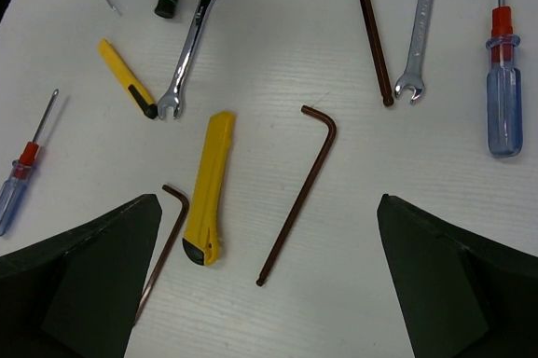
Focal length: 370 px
How far across, left or right, is the dark hex key located at (299, 200) from the jaws?
A. left by 25 mm
B. right by 25 mm
B
Along the approach direction, how far is the small hex key located at (167, 246) past the fingertips?
A. 63 mm
B. 95 mm
A
The yellow knife located at (204, 185): nearer than 80 mm to the end effector's fingertips?
A. Yes
B. No
B
What is the forward (approach-axis) distance from the jaw tips to the long hex key located at (365, 6)?
A. 325 mm
B. 559 mm
C. 189 mm
C
distance left right from fingers to the long hex key located at (365, 6)?
A. right by 75 mm
B. left by 75 mm
A
Does reaching the small yellow cutter located at (125, 76) mean moving the hand left or right?
A. left
B. right
A
